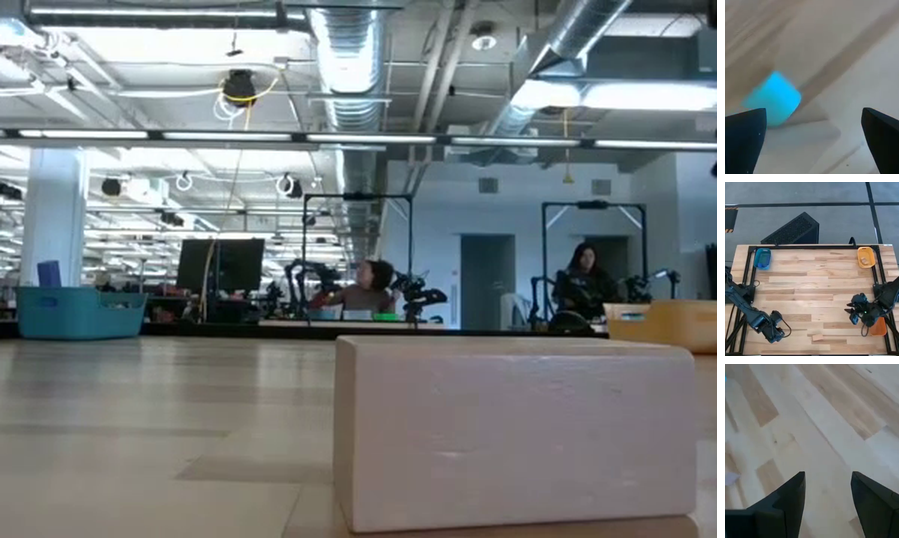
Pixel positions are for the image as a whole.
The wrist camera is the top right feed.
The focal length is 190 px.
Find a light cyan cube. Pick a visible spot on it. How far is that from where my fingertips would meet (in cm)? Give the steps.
Where the fingertips would meet: at (814, 117), depth ~ 11.0 cm
Light cyan cube: at (774, 98), depth ~ 14.1 cm
Ahead = object depth - fingertip depth = 14.1 - 11.0 = 3.1 cm
Right of the fingertips ~ -2.7 cm
Down from the fingertips ~ -0.8 cm
Distance = sqrt(ahead**2 + right**2 + down**2) = sqrt(3.1**2 + (-2.7)**2 + (-0.8)**2) = 4.2 cm
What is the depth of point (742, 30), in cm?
13.7
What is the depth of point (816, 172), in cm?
18.9
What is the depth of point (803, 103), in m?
0.163
